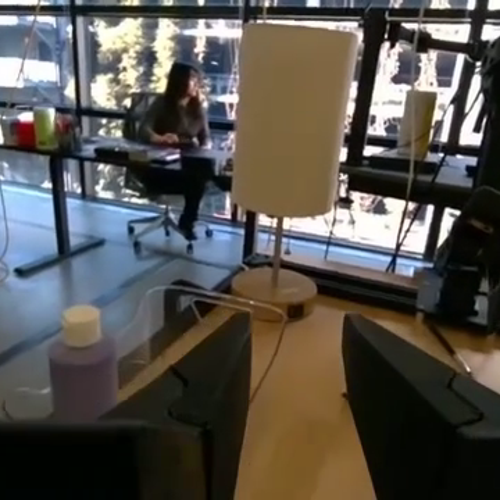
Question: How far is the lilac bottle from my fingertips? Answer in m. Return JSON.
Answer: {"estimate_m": 0.266}

